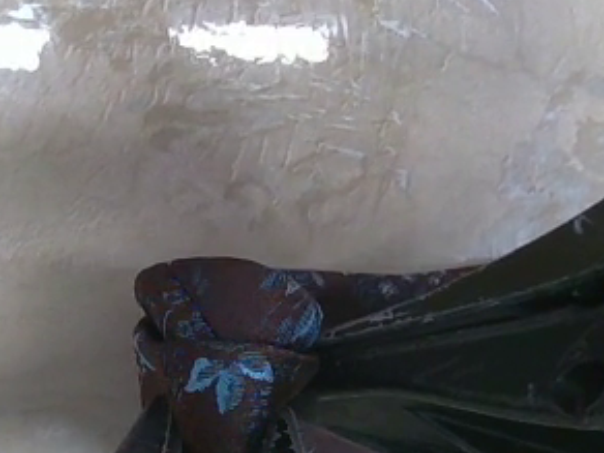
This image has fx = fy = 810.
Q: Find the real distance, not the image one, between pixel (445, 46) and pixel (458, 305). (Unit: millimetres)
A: 104
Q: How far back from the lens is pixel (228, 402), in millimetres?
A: 114
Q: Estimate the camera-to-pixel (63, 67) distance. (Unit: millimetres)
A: 176
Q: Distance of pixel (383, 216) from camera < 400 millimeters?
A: Yes
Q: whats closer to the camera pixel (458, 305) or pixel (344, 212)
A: pixel (458, 305)
